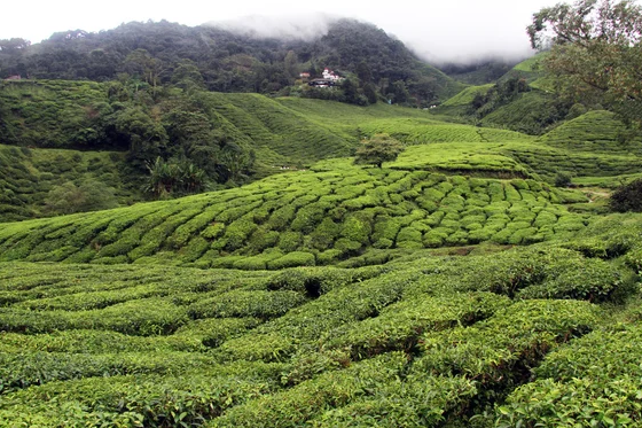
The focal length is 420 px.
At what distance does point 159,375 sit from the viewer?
800cm

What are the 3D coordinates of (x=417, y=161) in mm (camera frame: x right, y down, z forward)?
(10395, -5649, 45395)

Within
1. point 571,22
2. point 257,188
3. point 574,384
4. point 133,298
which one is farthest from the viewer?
point 257,188

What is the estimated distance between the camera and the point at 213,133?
64.8 meters

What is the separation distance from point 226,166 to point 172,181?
363 inches

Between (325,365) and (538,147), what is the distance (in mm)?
59649

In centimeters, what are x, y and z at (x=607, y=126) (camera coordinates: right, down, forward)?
(4375, -1332, 6456)

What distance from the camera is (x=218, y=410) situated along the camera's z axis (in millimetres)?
6609

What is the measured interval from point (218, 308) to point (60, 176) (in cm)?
4975

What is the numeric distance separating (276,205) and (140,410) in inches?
977

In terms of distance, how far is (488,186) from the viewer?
36414 millimetres

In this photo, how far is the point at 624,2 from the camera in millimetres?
23539

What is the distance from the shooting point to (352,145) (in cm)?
7480

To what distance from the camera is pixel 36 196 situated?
4804 centimetres

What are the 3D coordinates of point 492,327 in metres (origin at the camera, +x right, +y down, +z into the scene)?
(3.33, 2.20, 8.17)

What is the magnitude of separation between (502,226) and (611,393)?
75.0 ft

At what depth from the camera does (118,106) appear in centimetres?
6629

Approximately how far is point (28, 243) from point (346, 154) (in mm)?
48289

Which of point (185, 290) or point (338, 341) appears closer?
point (338, 341)

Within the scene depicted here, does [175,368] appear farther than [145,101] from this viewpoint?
No

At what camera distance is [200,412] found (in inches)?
254

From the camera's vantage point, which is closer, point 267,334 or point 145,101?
point 267,334

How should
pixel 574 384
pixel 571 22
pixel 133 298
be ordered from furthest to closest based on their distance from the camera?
pixel 571 22
pixel 133 298
pixel 574 384
